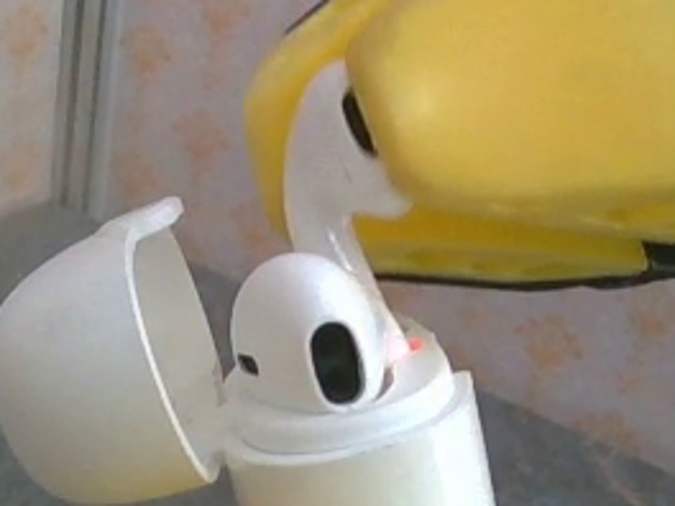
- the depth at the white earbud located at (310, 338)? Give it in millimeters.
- 72 mm
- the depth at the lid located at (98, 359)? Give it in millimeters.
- 70 mm
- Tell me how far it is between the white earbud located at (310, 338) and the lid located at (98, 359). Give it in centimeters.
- 1.5 cm
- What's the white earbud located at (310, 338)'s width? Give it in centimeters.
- 1.2 cm
